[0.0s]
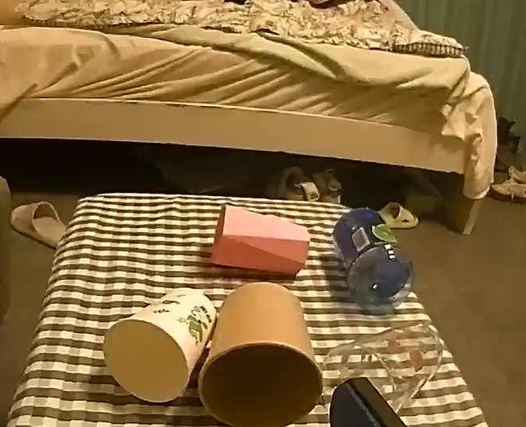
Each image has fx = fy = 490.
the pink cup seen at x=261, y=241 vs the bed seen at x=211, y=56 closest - The pink cup.
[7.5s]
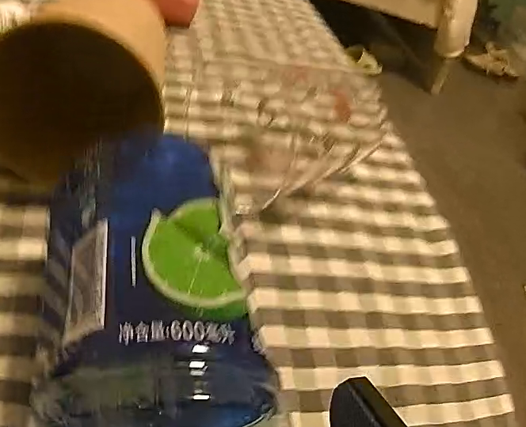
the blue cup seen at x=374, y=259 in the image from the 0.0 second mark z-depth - 49 cm.
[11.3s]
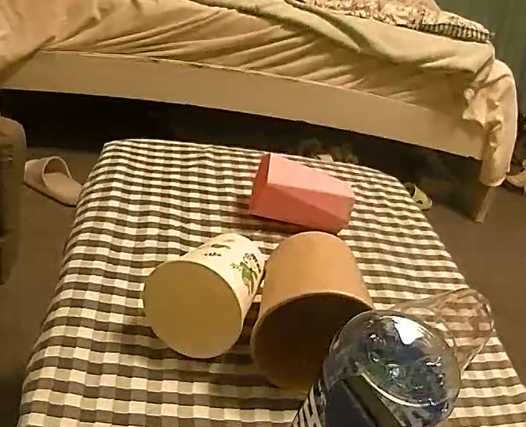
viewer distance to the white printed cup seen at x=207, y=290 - 30 cm.
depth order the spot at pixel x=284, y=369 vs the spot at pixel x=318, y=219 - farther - The spot at pixel x=318, y=219.
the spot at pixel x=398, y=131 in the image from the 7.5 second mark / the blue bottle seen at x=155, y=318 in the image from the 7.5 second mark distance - 143 cm.
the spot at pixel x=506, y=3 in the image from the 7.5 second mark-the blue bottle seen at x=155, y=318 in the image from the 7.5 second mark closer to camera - The blue bottle seen at x=155, y=318 in the image from the 7.5 second mark.
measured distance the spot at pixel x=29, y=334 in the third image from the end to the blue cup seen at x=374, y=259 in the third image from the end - 90 cm.
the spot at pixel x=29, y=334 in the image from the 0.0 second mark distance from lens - 104 cm.
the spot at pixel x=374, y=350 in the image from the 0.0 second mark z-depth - 45 cm.
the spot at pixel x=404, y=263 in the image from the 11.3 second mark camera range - 49 cm.
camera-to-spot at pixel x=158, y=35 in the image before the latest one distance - 23 cm.
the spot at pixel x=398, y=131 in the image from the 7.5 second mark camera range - 144 cm.
